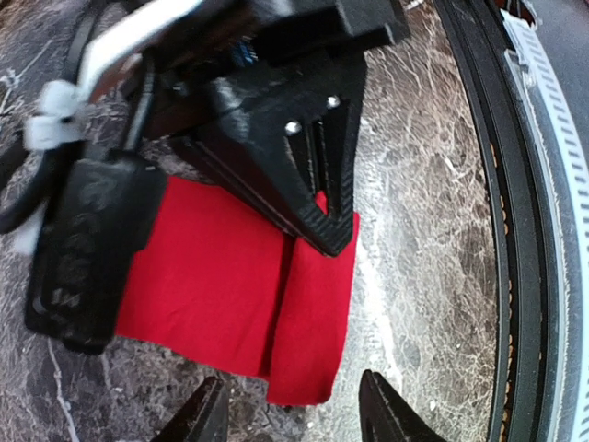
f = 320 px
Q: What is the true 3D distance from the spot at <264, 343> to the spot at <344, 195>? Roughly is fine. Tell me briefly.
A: Estimated: 7 centimetres.
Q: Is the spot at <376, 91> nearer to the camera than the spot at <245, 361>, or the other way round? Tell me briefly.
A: The nearer one is the spot at <245, 361>.
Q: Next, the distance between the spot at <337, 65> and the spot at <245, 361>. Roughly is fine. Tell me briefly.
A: Estimated: 12 centimetres.
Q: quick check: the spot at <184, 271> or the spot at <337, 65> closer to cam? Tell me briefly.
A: The closer one is the spot at <337, 65>.
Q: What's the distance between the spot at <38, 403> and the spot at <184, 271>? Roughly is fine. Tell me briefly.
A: roughly 12 centimetres
